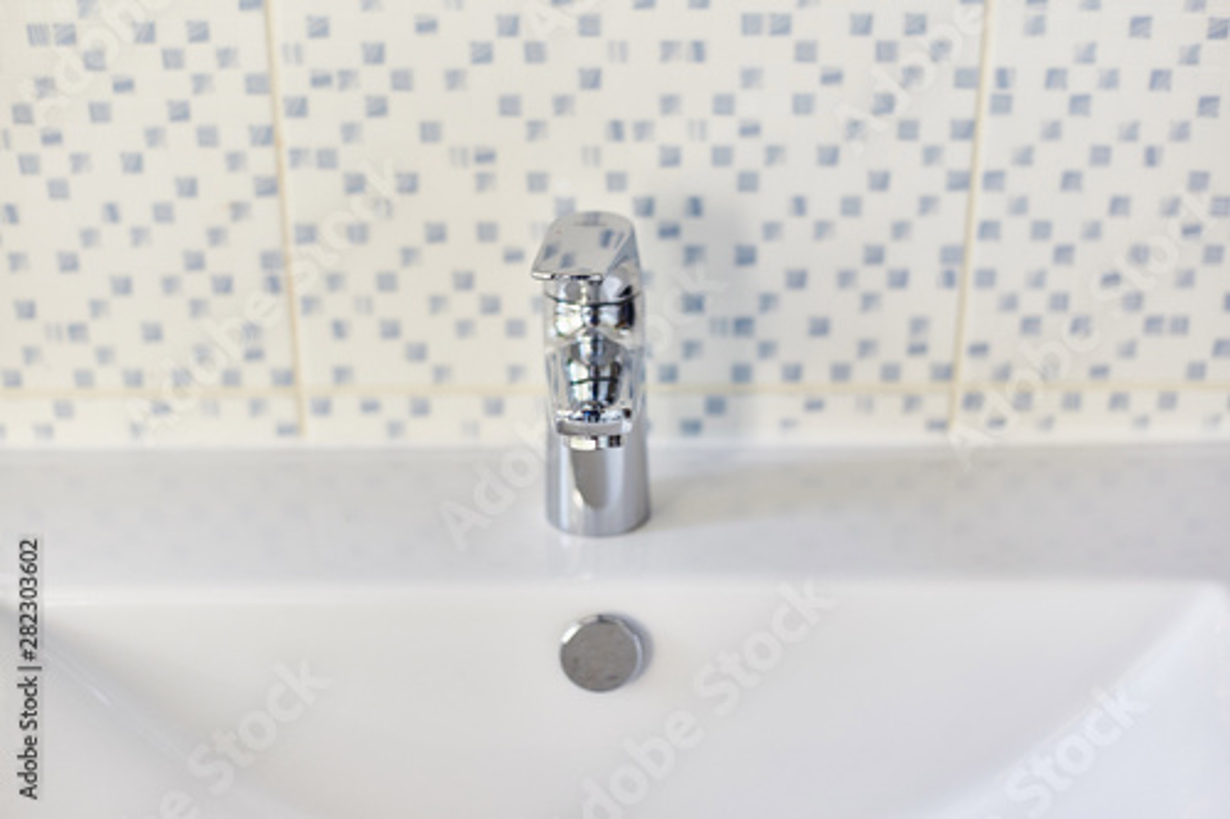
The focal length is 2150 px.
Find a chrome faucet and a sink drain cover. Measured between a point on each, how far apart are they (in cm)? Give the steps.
Chrome faucet: pixel (594, 375), depth ~ 85.6 cm
Sink drain cover: pixel (601, 652), depth ~ 87.0 cm
Offset in the image plane ~ 11.2 cm
Depth offset = 87.0 - 85.6 = 1.4 cm
Total distance = sqrt(offset in the image plane**2 + depth offset**2) = sqrt(11.2**2 + 1.4**2) = 11.3 cm
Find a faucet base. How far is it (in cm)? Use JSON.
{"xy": [596, 485], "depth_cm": 90.1}
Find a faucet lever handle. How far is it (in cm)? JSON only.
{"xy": [586, 249], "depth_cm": 85.5}
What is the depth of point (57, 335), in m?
0.97
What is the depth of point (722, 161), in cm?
94.3
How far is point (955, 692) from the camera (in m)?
0.88
